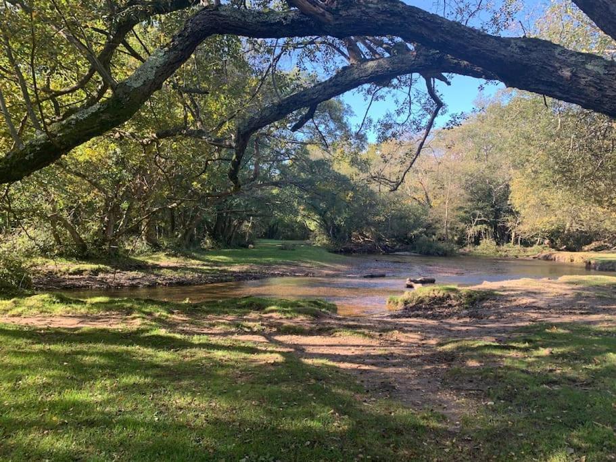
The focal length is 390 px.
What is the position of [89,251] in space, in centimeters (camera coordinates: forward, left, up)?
(2106, 1181, -110)

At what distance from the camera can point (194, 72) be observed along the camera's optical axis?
29.7 ft

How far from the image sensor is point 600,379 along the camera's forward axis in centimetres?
534

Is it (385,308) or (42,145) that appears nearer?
(42,145)

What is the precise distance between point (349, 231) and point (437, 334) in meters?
40.9

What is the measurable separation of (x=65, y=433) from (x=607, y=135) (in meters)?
18.4

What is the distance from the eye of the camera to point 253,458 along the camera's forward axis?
3547 mm

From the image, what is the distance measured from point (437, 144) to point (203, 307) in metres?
8.93

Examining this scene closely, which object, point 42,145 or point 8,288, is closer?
point 42,145

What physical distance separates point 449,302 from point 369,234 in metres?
37.5

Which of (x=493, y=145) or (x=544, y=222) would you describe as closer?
(x=544, y=222)

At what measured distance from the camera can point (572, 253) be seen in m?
39.9

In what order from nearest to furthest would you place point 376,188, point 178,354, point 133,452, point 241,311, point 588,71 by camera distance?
point 133,452
point 588,71
point 178,354
point 241,311
point 376,188

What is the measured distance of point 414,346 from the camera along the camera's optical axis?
8.51 metres

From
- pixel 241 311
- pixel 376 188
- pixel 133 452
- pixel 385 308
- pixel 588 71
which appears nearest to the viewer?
pixel 133 452

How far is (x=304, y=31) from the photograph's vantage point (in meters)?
5.29

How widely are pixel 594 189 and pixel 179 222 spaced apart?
28.6 meters

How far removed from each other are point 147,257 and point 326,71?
19.5 meters

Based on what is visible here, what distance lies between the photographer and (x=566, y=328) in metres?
8.34

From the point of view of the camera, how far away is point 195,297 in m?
16.8

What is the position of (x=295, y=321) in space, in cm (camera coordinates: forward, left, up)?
(1097, 36, -255)

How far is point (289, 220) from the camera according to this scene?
49656 mm

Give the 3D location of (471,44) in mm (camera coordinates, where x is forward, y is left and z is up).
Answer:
(4738, -1991, 2262)
